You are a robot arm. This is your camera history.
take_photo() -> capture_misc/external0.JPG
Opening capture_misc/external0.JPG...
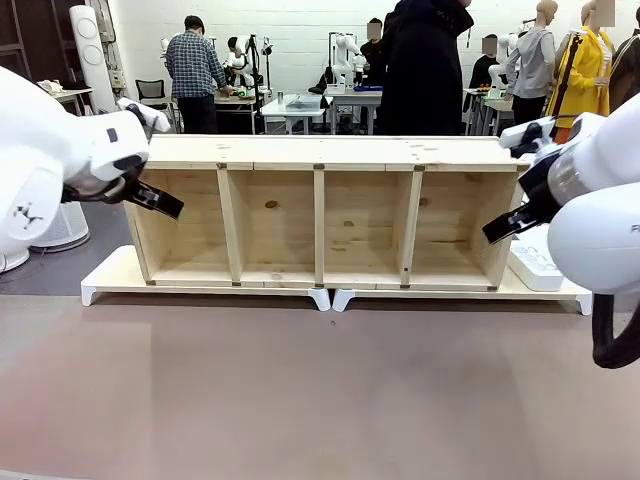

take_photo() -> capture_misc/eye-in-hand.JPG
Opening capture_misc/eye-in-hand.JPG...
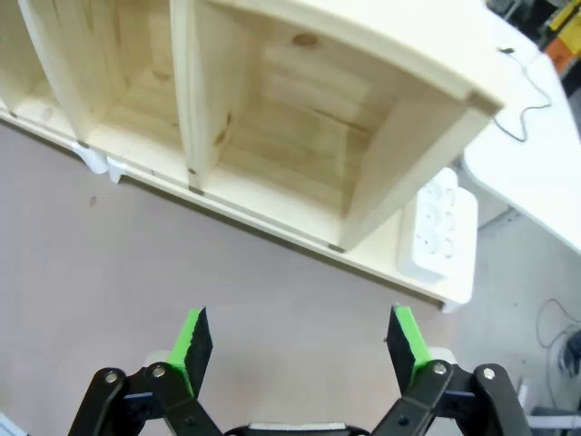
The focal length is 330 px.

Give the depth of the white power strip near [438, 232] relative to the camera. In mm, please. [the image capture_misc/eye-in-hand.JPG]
~411 millimeters
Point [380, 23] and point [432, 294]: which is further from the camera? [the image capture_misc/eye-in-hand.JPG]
Point [432, 294]
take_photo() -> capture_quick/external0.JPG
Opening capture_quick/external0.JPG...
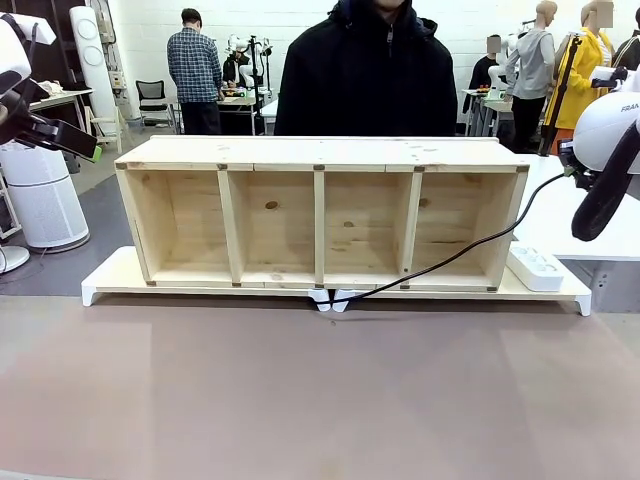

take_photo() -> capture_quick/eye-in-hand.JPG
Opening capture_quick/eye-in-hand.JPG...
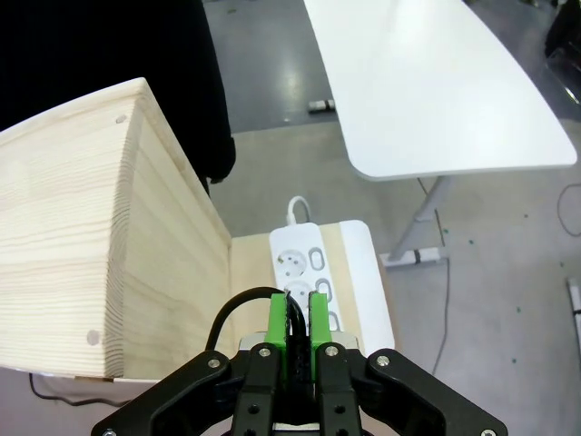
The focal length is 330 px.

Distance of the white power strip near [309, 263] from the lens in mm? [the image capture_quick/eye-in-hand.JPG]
~408 millimeters
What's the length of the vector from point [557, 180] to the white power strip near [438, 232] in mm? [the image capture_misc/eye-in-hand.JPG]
~651 millimeters
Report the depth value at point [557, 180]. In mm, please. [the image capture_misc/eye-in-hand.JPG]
~709 millimeters
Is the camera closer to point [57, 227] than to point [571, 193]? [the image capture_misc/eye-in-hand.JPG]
Yes
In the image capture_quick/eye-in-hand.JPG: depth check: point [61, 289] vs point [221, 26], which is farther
Point [221, 26]
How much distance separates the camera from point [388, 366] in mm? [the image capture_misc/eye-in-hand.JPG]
~422 millimeters
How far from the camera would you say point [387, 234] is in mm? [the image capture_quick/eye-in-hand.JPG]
~1493 millimeters
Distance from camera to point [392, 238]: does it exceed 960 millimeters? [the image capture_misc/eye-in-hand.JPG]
No
